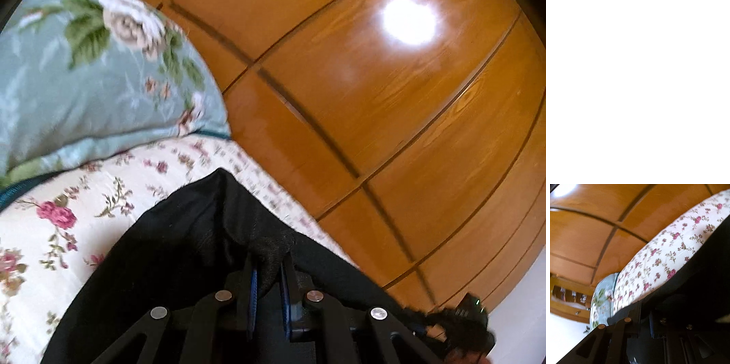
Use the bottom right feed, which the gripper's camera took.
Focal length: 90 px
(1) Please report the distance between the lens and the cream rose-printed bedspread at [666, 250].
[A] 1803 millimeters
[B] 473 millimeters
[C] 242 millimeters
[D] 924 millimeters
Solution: C
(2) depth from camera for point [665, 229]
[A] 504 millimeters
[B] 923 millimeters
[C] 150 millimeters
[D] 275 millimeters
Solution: D
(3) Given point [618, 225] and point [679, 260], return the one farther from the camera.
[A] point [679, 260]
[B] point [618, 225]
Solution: B
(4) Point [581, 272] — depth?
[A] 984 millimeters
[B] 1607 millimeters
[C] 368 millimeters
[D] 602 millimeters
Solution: D
